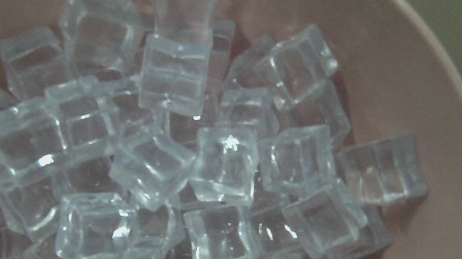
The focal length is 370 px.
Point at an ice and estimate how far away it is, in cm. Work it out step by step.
Location: (380, 172)
Edges: (373, 142), (390, 204)
Apparent size = √((390 - 373)² + (204 - 142)²) = 64 px
Actual size ≈ 2.5 cm
Depth = focal length · actual size / apparent size = 370 · 2.5 / 64 = 14.5 cm
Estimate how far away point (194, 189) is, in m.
0.150
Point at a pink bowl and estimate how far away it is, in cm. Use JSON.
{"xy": [399, 81], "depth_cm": 13.5}
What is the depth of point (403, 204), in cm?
14.7
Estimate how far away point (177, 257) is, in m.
0.154
